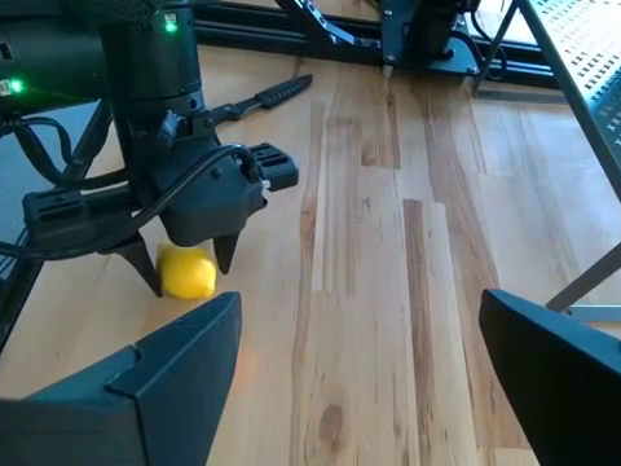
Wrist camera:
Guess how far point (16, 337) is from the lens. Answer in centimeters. 33 cm.
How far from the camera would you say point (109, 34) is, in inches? 9 in.
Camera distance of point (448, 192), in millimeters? 444 mm.
